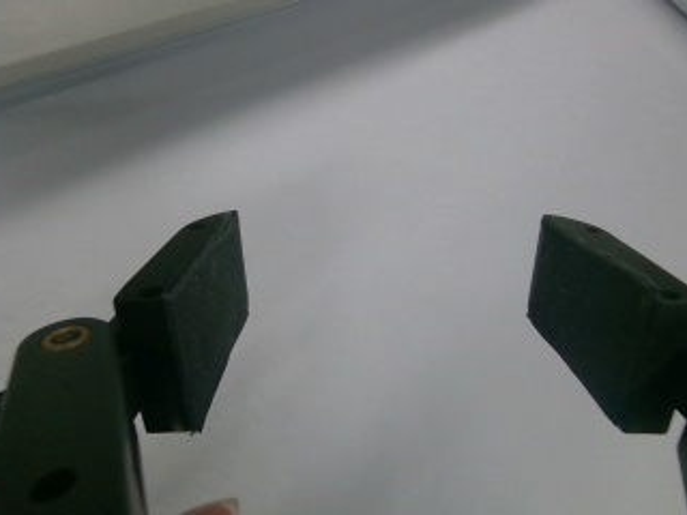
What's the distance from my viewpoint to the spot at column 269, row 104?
Approx. 20 cm.

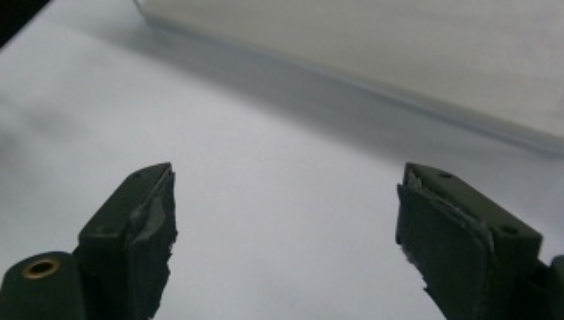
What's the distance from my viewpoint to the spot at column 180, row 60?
Approx. 35 cm.

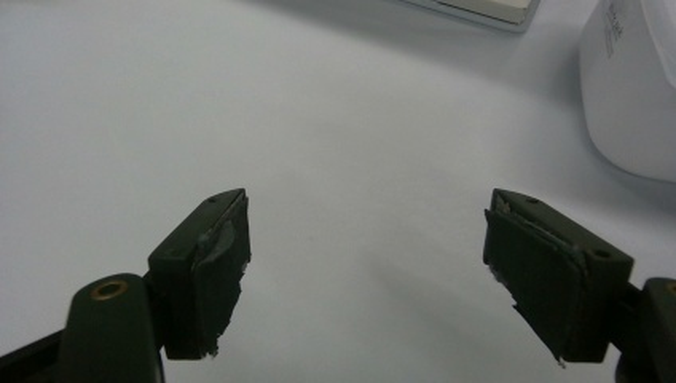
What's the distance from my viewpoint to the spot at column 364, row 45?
Approx. 21 cm.

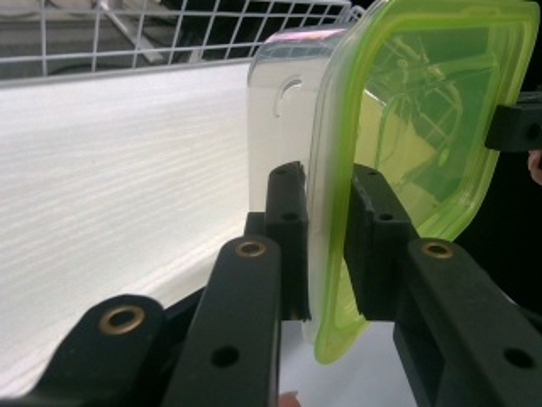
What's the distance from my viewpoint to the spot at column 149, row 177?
Approx. 43 cm.

